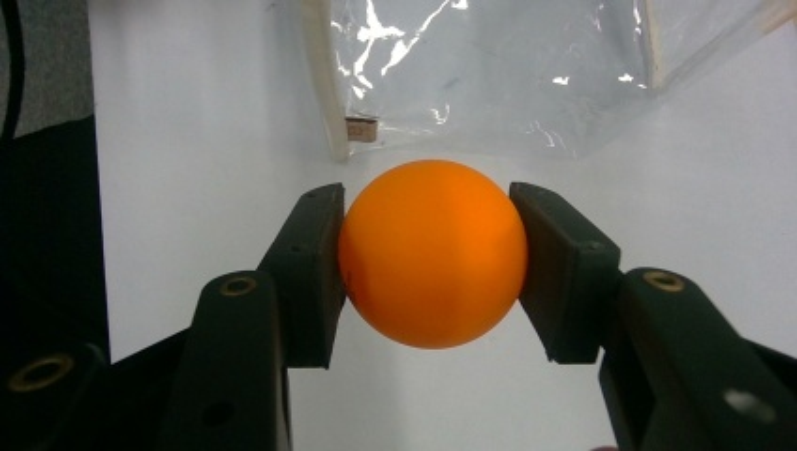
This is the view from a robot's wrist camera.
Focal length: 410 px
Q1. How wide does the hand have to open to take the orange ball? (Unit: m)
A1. ~0.041 m.

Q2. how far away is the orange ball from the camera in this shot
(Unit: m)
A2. ~0.080 m.

